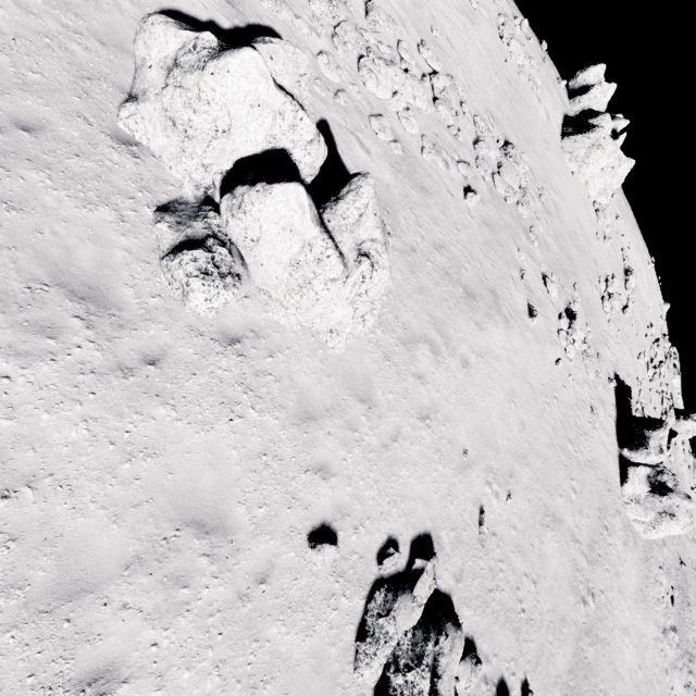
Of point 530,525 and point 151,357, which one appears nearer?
point 151,357

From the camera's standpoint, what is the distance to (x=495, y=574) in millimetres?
10242

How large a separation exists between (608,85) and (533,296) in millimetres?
22817

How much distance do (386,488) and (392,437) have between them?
1221 millimetres

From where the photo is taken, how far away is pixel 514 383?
13.7 meters

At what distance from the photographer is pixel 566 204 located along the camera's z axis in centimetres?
2222

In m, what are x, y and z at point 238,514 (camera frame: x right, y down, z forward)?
(-1.89, 2.89, 6.03)

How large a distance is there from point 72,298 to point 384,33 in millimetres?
15299

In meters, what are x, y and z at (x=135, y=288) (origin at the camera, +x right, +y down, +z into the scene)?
(-3.59, -1.00, 5.88)

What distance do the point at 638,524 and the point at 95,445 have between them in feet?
84.0

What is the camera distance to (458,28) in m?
17.8

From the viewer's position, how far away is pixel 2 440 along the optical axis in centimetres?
440

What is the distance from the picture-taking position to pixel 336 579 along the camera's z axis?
6.96 meters

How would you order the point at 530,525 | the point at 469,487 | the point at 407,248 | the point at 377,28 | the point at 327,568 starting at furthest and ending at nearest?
the point at 377,28 → the point at 530,525 → the point at 407,248 → the point at 469,487 → the point at 327,568

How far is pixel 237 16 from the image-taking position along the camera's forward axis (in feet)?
30.1

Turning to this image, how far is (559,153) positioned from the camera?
76.8 feet

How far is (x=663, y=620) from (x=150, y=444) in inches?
1109

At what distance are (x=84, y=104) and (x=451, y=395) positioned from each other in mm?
10902

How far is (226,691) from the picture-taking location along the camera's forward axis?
5281 mm

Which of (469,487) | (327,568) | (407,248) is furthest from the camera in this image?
(407,248)

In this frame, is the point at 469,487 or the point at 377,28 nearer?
the point at 469,487

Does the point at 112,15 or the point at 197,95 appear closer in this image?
the point at 197,95

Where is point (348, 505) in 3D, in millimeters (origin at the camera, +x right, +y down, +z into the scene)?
(12, 3404, 7539)
